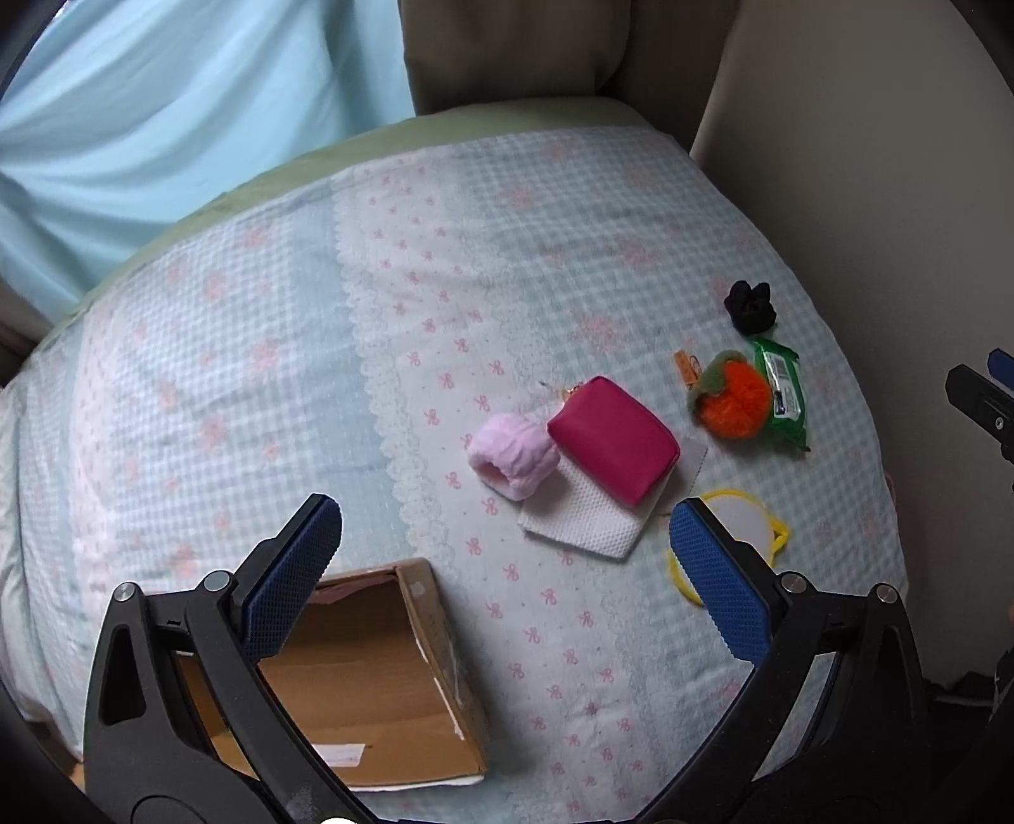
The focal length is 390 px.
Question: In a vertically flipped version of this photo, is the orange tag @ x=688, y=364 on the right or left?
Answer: Right

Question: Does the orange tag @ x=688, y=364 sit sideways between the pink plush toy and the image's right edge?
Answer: Yes

